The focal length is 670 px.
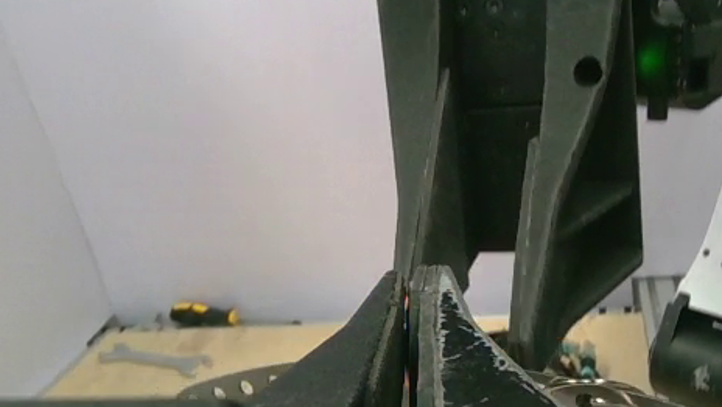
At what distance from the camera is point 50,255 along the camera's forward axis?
3.088ft

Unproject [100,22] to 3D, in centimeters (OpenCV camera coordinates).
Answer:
(-31.2, -22.1, 85.0)

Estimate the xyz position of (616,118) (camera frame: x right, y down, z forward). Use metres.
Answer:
(0.075, -0.025, 0.186)

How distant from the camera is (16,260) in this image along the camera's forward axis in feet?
2.92

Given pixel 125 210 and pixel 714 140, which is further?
pixel 125 210

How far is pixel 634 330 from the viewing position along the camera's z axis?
70.4 centimetres

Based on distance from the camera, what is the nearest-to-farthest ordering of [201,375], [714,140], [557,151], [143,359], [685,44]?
[557,151] → [685,44] → [714,140] → [201,375] → [143,359]

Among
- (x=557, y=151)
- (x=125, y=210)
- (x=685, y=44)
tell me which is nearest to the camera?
(x=557, y=151)

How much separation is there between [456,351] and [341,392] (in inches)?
0.90

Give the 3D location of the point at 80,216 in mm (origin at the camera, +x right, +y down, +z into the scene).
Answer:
(-384, 17, 989)

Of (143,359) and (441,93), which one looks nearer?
(441,93)

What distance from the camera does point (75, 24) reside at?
2.827 ft

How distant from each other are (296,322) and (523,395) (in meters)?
0.88

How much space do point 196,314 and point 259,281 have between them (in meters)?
0.10

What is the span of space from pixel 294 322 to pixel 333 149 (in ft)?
0.86

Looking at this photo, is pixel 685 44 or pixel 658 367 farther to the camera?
pixel 658 367

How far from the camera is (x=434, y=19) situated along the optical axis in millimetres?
194

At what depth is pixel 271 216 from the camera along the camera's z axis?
89.4 cm

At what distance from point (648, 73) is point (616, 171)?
0.12m

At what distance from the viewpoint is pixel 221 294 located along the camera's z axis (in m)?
0.97

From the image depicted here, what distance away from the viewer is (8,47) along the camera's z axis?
90.0 centimetres

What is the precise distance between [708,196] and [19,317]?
0.84 meters

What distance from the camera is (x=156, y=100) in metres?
0.87
